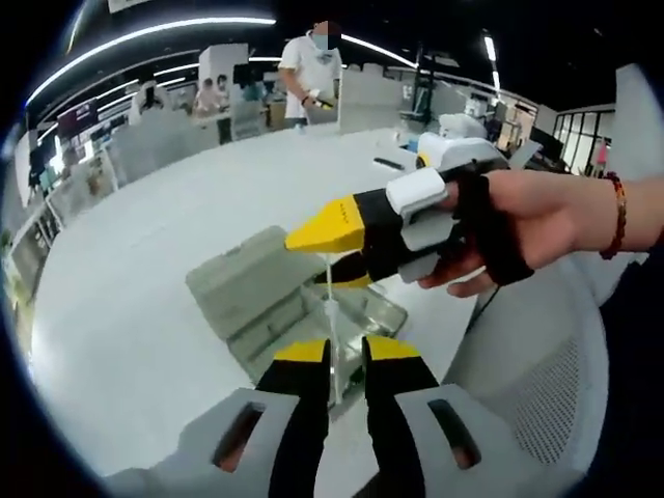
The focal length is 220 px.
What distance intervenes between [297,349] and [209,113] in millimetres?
3760

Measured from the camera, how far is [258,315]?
21.4cm

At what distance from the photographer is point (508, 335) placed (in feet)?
0.70

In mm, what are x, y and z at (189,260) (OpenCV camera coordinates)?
(-269, 35, 321)

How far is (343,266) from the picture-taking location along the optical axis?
0.586 ft

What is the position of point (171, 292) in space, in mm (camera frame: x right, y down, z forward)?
(-269, 80, 265)

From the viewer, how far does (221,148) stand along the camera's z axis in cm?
86.9

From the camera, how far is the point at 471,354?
224 millimetres

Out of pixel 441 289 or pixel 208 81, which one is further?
pixel 208 81

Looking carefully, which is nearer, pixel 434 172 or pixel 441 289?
pixel 434 172

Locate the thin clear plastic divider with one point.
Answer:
(330,311)

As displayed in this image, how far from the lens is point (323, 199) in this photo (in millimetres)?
498

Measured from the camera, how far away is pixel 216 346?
0.711 feet

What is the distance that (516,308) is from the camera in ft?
0.72

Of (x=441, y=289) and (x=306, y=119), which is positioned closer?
(x=441, y=289)

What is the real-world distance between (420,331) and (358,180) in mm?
449

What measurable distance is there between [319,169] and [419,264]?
0.56 meters

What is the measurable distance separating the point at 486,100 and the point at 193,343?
599.7cm

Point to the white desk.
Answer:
(135, 301)
